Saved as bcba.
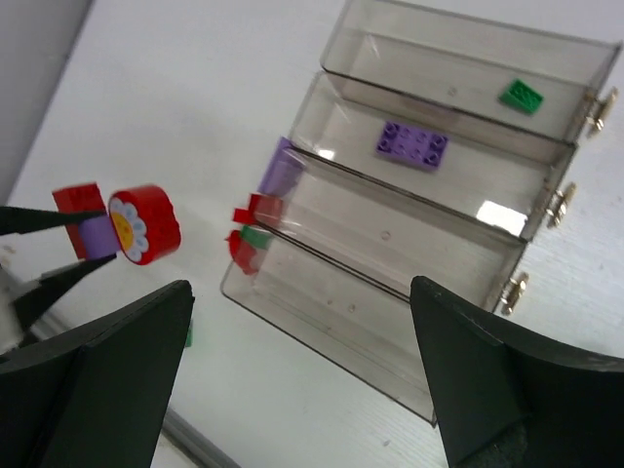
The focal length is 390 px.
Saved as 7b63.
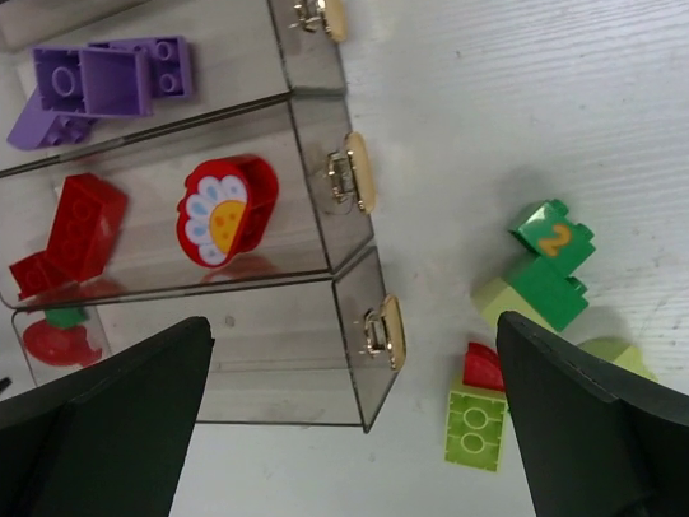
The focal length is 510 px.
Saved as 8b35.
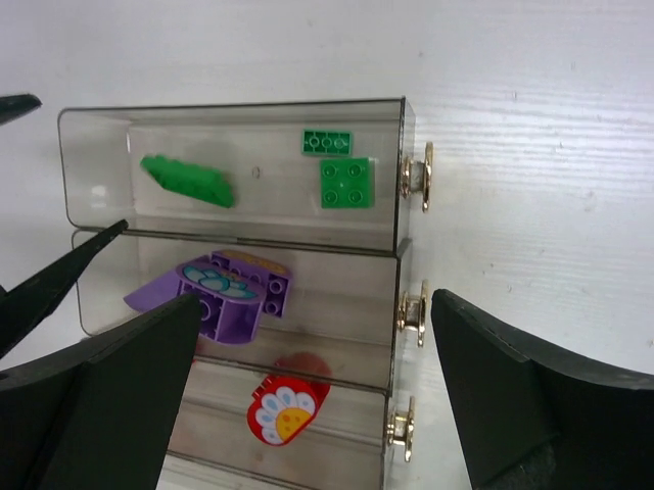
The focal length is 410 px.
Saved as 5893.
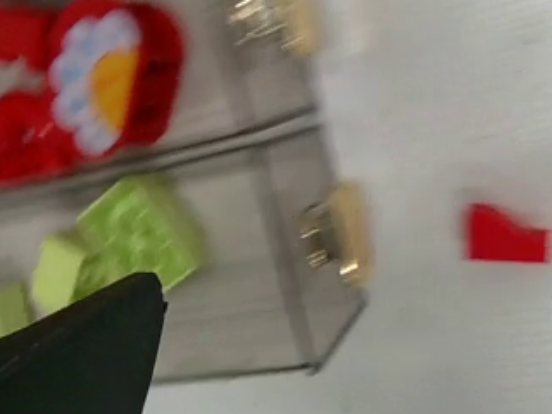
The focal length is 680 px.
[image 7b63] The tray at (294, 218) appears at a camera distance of thirty centimetres.
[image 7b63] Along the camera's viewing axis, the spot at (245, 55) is twenty-eight centimetres out.
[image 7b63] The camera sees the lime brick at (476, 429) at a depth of twenty-seven centimetres.
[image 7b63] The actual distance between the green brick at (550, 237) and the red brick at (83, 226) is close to twenty-eight centimetres.
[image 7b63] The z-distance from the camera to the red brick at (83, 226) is thirty-three centimetres.
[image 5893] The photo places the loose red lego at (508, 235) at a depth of twenty-four centimetres.
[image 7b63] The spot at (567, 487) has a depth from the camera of nine centimetres.
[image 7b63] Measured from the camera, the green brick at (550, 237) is twenty-two centimetres away.
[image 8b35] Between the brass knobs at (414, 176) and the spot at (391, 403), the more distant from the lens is the spot at (391, 403).
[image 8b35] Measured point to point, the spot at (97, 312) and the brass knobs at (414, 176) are thirty-one centimetres apart.
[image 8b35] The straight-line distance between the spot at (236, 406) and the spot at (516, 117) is thirty centimetres.
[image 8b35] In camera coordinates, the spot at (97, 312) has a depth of thirty-six centimetres.
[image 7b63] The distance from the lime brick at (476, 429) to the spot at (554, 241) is twelve centimetres.
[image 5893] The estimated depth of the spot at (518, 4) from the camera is twenty-four centimetres.
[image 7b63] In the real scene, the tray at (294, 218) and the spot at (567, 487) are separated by twenty-three centimetres, point to point.
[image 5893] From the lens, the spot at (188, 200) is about thirty-one centimetres away.
